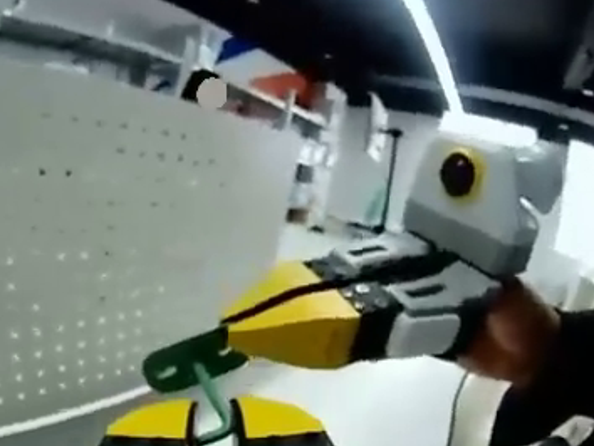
In terms of distance to the camera, which is greater: the spot at (x=326, y=15) or the hook at pixel (x=200, y=376)?

the spot at (x=326, y=15)

Find the depth of the spot at (x=140, y=57). I need it in m.

2.31 m

distance from the spot at (x=326, y=15) to the hook at pixel (x=200, y=376) in m?

3.76 m

Which is nearer in depth, the spot at (x=31, y=254) or the spot at (x=192, y=20)?

the spot at (x=31, y=254)

Depth of the spot at (x=252, y=103) from the viewer in m?

3.72 m

